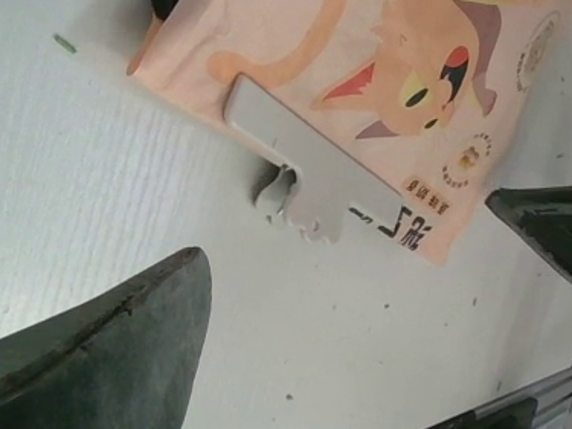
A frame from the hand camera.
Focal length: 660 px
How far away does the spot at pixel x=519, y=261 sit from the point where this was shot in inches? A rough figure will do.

23 in.

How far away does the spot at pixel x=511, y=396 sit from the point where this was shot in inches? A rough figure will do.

26 in.

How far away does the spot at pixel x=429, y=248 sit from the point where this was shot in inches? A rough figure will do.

16 in.

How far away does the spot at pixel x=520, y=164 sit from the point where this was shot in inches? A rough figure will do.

20 in.

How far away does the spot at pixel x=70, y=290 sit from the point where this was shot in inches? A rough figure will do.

10 in.

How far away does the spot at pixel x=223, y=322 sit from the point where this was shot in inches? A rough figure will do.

12 in.

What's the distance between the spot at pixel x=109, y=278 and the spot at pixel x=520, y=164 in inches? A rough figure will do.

14 in.

